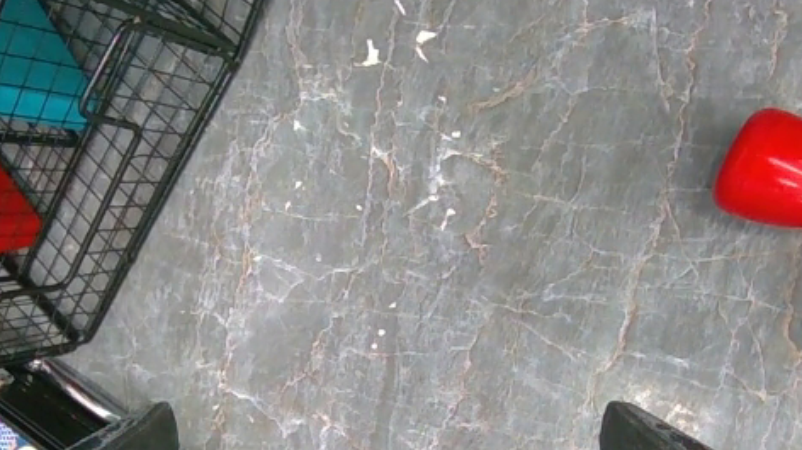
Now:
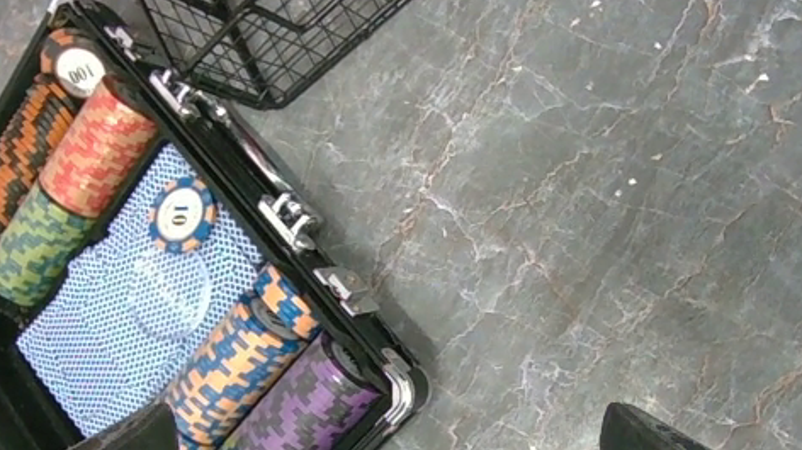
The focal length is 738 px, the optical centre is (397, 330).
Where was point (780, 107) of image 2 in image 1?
[473, 234]
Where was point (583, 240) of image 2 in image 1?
[362, 395]
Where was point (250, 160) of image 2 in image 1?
[74, 401]
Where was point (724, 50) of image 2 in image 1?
[411, 196]
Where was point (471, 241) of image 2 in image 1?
[275, 421]
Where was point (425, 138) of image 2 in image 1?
[207, 339]
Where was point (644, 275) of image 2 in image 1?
[421, 413]
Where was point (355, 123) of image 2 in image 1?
[149, 340]
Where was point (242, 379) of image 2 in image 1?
out of view
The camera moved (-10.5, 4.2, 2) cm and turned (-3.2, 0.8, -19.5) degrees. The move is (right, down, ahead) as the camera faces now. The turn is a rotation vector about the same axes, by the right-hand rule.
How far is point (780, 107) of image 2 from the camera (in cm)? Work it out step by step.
In image 1: (473, 234)
Lens distortion: small
With the camera's turn undone = (473, 234) rotated by (3.2, -0.8, 19.5) degrees = (498, 222)
Disparity in x = 498 − 780 = -282 px
Pixels from centre = 498 − 397 = 101 px
Depth = (focal length × move right − pixels from centre × move ahead) / disparity = (738 × (-10.5) − 101 × 2) / (-282) = (-7749 − 202) / (-282) = -7951 / (-282) = 28.2 cm
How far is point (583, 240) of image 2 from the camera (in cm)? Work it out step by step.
In image 1: (362, 395)
Lens distortion: small
With the camera's turn undone = (362, 395) rotated by (3.2, -0.8, 19.5) degrees = (339, 337)
Disparity in x = 339 − 583 = -244 px
Pixels from centre = 339 − 397 = -58 px
Depth = (focal length × move right − pixels from centre × move ahead) / disparity = (738 × (-10.5) − (-58) × 2) / (-244) = (-7749 − (-116)) / (-244) = -7633 / (-244) = 31.3 cm
